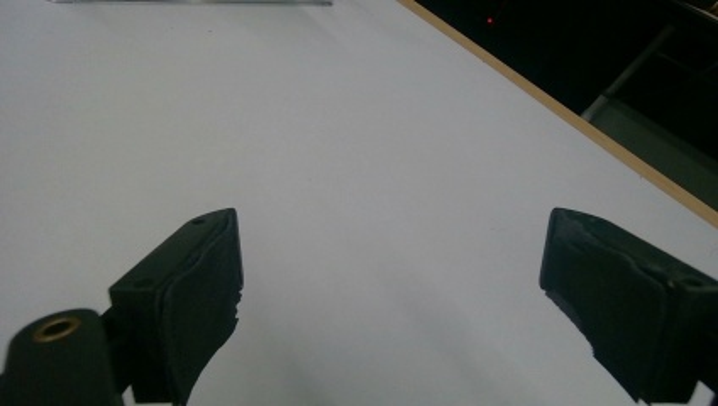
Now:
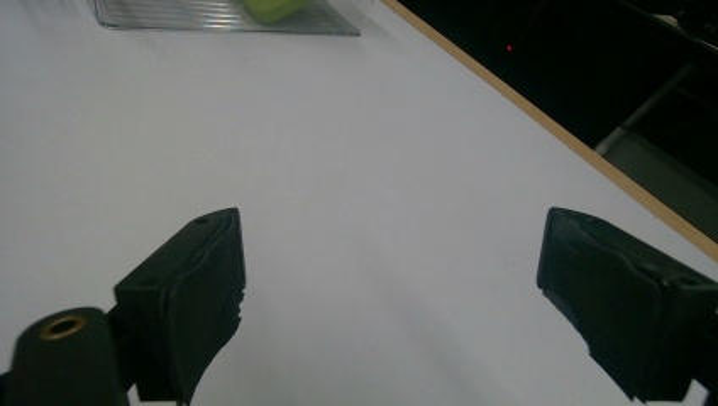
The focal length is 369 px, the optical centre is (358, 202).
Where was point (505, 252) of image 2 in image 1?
[494, 220]
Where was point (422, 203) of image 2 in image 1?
[406, 175]
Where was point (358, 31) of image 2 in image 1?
[330, 1]
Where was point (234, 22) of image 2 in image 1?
out of view
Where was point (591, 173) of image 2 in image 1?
[578, 137]
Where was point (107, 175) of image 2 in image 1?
[59, 160]
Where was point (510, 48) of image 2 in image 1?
[491, 20]
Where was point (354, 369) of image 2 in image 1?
[341, 350]
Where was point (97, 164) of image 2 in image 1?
[47, 149]
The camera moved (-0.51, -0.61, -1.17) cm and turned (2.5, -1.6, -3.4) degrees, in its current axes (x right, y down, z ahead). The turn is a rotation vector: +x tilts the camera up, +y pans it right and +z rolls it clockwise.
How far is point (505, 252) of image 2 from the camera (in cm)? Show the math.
Same point in image 1: (494, 220)
Lens distortion: small
With the camera's turn undone = (494, 220) rotated by (-2.5, 1.6, 3.4) degrees = (505, 245)
Disparity in y = 245 − 252 = -7 px, too small to triangulate
Depth by eye ≈ 24.3 cm
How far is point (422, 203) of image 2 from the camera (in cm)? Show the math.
Same point in image 1: (406, 175)
Lens distortion: small
With the camera's turn undone = (406, 175) rotated by (-2.5, 1.6, 3.4) degrees = (417, 194)
Disparity in y = 194 − 203 = -9 px, too small to triangulate
Depth by eye ≈ 25.0 cm
